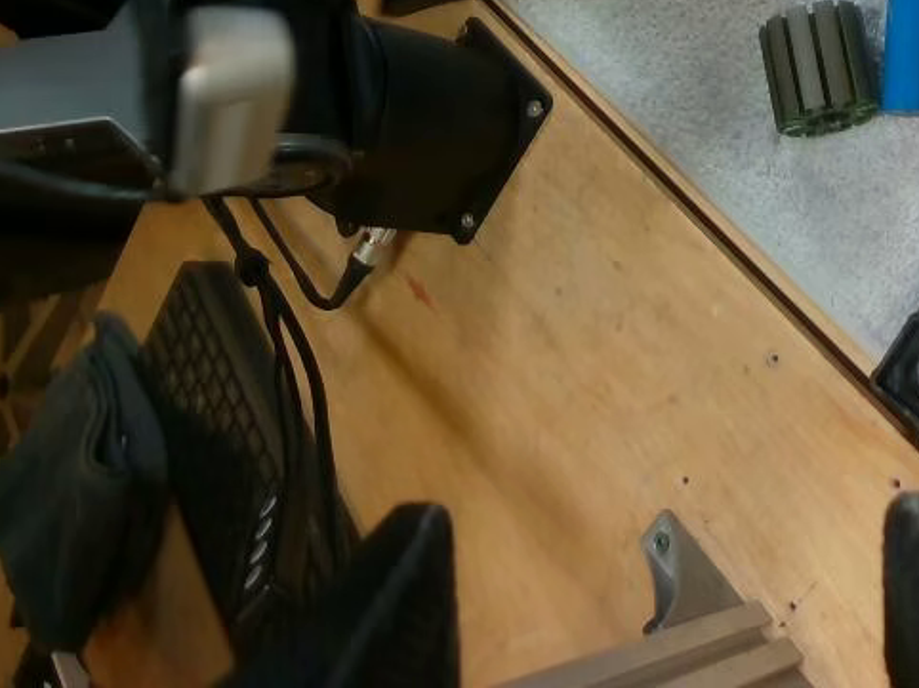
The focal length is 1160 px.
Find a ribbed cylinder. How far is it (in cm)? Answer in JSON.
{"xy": [822, 63], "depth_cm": 43.0}
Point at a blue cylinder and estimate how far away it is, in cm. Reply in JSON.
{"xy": [910, 23], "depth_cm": 42.8}
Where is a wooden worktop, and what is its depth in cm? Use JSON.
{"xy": [614, 347], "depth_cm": 52.6}
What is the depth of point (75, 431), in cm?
76.2
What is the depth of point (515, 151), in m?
0.573
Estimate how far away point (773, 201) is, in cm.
47.7
